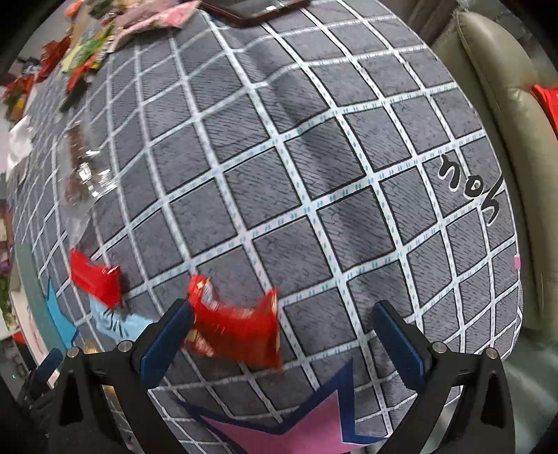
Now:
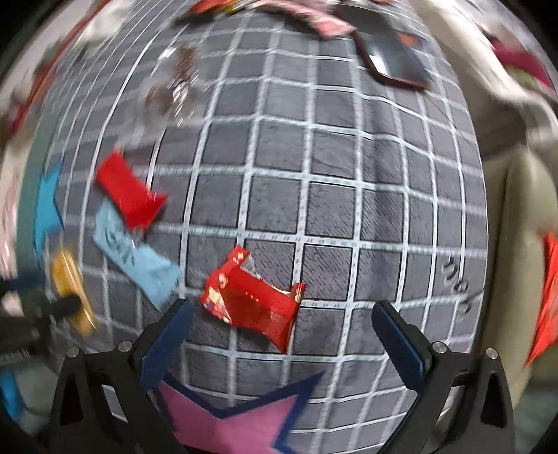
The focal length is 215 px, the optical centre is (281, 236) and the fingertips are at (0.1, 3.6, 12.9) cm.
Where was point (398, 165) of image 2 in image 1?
[311, 91]
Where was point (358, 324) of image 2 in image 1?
[363, 294]
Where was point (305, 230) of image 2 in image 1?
[245, 225]
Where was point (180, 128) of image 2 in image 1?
[102, 200]
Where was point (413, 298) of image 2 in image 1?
[419, 231]
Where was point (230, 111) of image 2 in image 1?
[128, 158]
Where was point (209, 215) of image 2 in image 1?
[156, 262]
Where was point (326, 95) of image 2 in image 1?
[200, 77]
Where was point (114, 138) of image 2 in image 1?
[66, 240]
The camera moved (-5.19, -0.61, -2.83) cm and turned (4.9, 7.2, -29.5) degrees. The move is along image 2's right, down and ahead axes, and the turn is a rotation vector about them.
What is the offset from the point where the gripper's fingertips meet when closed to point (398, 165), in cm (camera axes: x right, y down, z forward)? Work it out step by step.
Match in image 1: (311, 91)
Lens distortion: too large to triangulate
Depth ≈ 16.3 cm
Right of the camera ≈ 10.3 cm
Down from the camera ≈ -6.3 cm
Offset = (right, down, depth) - fingertips = (10.3, -6.3, 16.3) - (0.1, 3.6, 12.9) = (10.2, -9.9, 3.4) cm
Would closing now pinch that exact spot? no
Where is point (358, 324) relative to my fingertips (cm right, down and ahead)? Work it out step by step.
Match in image 1: (363, 294)
Lens distortion: too large to triangulate
Depth ≈ 15.2 cm
Right of the camera ≈ 6.0 cm
Down from the camera ≈ 6.9 cm
Offset = (right, down, depth) - fingertips = (6.0, 6.9, 15.2) - (0.1, 3.6, 12.9) = (5.9, 3.3, 2.3) cm
Would closing now pinch that exact spot? no
